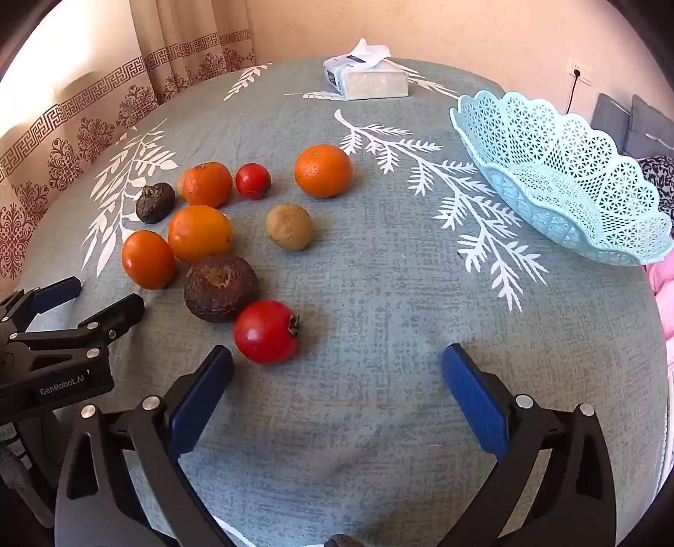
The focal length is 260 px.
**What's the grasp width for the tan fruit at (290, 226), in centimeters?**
Just about 2.8 cm.

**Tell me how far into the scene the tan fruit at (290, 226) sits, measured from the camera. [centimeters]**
Its depth is about 13.3 cm.

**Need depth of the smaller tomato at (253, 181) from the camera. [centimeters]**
I'd estimate 16.5 cm.

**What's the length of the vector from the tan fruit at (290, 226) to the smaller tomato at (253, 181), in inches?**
Looks like 2.4 in.

